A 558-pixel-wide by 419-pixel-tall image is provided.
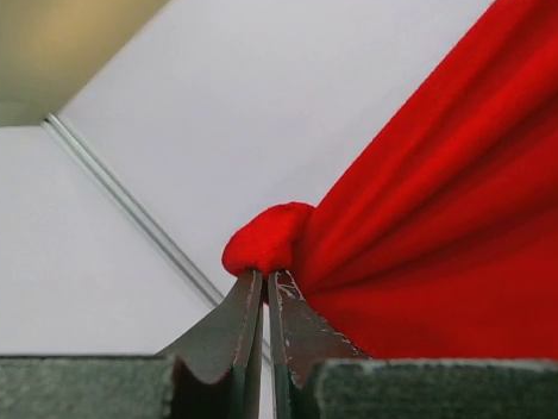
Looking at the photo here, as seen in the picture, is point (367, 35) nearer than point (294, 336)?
No

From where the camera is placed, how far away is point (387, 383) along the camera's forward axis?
1.28 inches

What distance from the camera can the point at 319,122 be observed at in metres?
0.82

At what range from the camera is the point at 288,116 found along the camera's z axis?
0.83 metres

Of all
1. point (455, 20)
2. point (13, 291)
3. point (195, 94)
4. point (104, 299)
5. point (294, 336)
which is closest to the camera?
point (294, 336)

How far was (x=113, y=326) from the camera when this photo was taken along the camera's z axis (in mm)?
629

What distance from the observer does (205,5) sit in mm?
819

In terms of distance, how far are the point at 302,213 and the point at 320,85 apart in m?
0.69

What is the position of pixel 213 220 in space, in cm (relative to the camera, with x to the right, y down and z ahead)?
(-12.4, 2.2, 88.7)

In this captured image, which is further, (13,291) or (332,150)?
(332,150)

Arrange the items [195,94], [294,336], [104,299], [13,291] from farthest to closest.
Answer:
[195,94] > [104,299] > [13,291] > [294,336]

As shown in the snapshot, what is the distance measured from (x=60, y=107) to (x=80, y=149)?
0.361 ft

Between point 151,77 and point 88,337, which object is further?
point 151,77

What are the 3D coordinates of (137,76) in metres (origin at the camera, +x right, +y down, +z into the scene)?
(-0.263, -0.246, 0.865)

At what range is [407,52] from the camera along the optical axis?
0.77 m

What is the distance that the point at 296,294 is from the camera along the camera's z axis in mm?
114

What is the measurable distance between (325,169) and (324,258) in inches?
27.23

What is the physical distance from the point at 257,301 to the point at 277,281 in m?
0.02

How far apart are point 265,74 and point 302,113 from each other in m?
0.09

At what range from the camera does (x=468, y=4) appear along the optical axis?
0.74 meters

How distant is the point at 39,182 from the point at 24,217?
9.8cm

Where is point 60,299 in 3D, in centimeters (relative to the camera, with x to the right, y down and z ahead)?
(-28.1, 11.5, 58.8)

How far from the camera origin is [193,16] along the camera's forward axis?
0.83 meters
